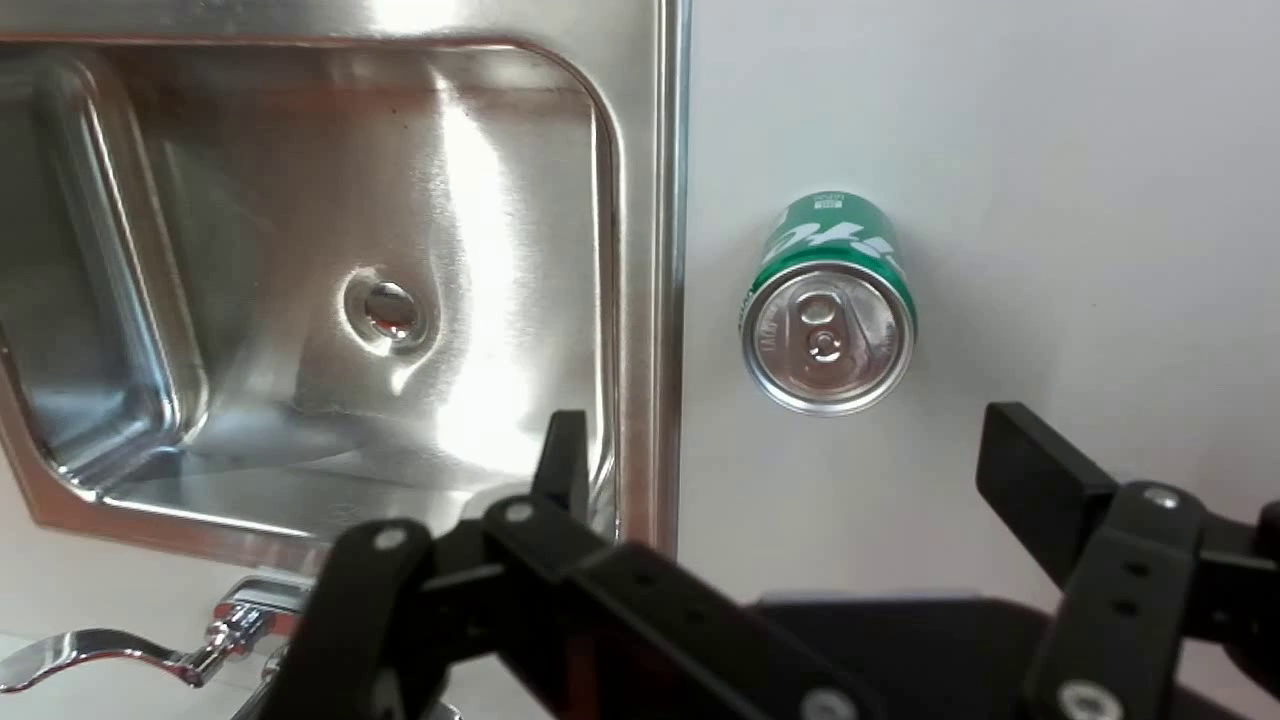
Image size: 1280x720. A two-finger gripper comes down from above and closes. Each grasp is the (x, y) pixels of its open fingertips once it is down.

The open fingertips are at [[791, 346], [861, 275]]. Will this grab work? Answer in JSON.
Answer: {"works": false, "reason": "too_narrow"}

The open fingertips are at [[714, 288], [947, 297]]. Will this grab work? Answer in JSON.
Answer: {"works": true}

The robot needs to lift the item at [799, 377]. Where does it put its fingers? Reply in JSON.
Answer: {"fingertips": [[718, 304], [940, 316]]}

